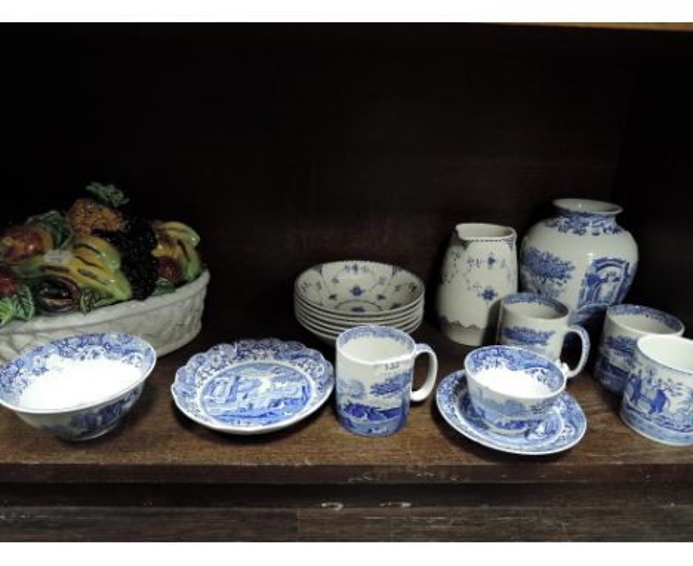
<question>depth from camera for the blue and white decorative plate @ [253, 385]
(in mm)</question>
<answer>approximately 868 mm</answer>
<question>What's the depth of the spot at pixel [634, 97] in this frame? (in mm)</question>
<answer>approximately 973 mm</answer>
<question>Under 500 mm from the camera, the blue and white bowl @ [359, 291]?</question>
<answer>no</answer>
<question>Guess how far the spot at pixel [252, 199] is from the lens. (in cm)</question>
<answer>approximately 101 cm</answer>
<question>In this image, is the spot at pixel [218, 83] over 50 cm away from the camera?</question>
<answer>yes</answer>
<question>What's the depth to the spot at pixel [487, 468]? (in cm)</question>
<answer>approximately 77 cm</answer>
